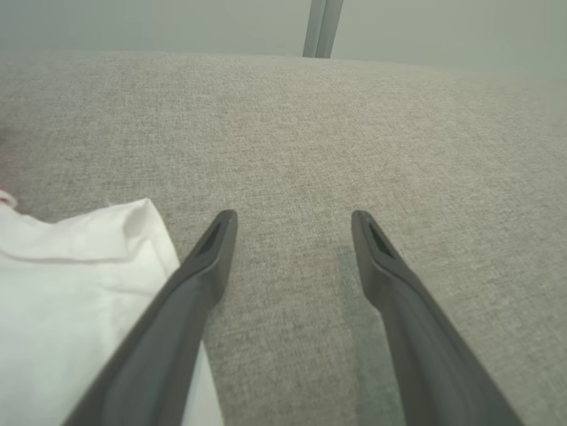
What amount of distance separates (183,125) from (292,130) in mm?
59

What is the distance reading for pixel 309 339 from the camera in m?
0.089

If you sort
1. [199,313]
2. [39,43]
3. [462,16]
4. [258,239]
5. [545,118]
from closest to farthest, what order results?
[199,313]
[258,239]
[545,118]
[39,43]
[462,16]

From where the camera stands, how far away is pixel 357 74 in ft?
0.823

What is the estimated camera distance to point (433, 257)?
11.5 centimetres

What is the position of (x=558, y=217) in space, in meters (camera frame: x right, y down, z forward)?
(0.141, 0.002, 0.142)

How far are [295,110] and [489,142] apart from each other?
12.9cm

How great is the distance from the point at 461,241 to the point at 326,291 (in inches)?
2.65

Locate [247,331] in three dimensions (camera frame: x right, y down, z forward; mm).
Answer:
(-11, 36, 88)

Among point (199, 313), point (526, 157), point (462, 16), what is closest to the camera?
point (199, 313)

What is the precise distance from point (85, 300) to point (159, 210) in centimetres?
4.8

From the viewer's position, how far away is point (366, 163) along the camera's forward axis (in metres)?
0.150

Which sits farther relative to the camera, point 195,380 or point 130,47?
point 130,47

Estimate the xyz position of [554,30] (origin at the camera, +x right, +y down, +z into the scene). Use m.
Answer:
(0.765, -0.514, 0.750)

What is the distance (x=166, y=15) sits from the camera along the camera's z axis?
475mm

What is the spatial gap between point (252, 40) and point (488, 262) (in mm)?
576

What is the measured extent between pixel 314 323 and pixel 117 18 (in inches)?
22.91

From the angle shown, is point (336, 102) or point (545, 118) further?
point (545, 118)

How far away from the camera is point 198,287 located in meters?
0.075

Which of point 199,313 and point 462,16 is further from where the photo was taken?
point 462,16

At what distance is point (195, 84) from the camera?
0.191 meters

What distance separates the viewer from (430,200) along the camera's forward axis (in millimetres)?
137

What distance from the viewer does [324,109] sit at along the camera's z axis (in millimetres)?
186
